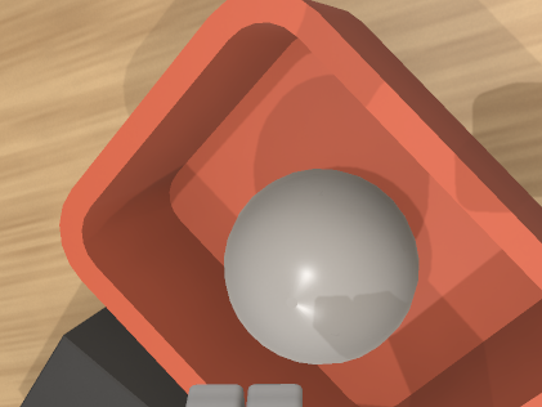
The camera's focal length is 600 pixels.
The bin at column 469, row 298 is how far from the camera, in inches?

7.6 inches

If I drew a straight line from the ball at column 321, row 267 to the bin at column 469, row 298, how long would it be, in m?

0.070 metres

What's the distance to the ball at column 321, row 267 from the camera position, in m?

0.149 metres

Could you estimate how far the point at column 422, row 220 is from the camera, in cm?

19.3 centimetres

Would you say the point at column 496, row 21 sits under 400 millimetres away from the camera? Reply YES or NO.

YES

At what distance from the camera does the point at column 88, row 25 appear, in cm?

22.0 centimetres

